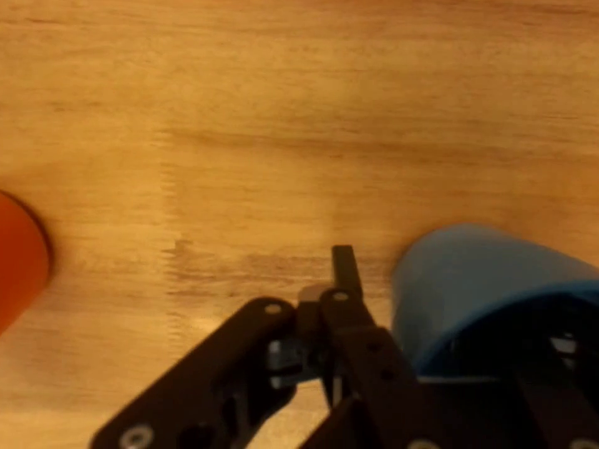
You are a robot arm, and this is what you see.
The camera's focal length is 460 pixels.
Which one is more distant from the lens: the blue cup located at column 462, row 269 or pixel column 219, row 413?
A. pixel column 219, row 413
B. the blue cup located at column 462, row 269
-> B. the blue cup located at column 462, row 269
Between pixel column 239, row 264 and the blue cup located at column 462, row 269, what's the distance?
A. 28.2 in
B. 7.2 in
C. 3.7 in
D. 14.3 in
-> C. 3.7 in
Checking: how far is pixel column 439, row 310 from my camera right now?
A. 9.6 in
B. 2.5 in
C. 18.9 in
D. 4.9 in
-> D. 4.9 in
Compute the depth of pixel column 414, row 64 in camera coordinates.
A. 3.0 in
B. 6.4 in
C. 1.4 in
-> B. 6.4 in
